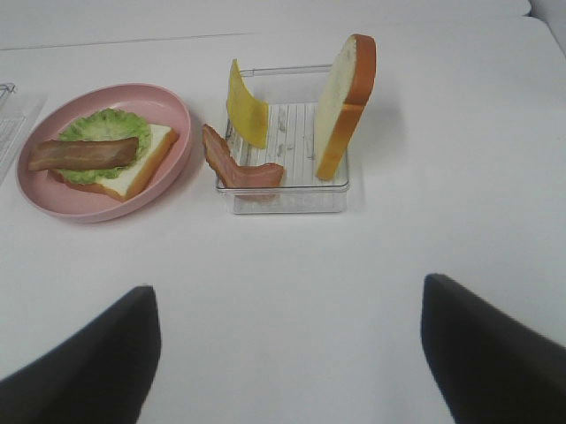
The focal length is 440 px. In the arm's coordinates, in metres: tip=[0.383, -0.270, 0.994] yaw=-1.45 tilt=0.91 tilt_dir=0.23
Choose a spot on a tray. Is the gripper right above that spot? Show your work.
Tray: at (283, 201)
Spot straight below the gripper: (319, 408)
Offset right in the picture: about -0.027 m
Offset up in the picture: about 0.189 m
Picture right, in the arm's axes = (cos(yaw), sin(yaw)) = (cos(-1.45), sin(-1.45)) = (0.121, -0.993)
Picture up, in the arm's axes = (-sin(yaw), cos(yaw)) = (0.993, 0.121)
Move = offset right * picture right + offset up * picture up = -0.027 * (0.121, -0.993) + 0.189 * (0.993, 0.121) = (0.184, 0.050) m
New position = tip + move = (0.383, -0.270) + (0.184, 0.050) = (0.567, -0.220) m
Length of the move = sqrt(0.184^2 + 0.050^2) = 0.191 m
Lined up (within 0.02 m)? 0.191 >= 0.02, so no
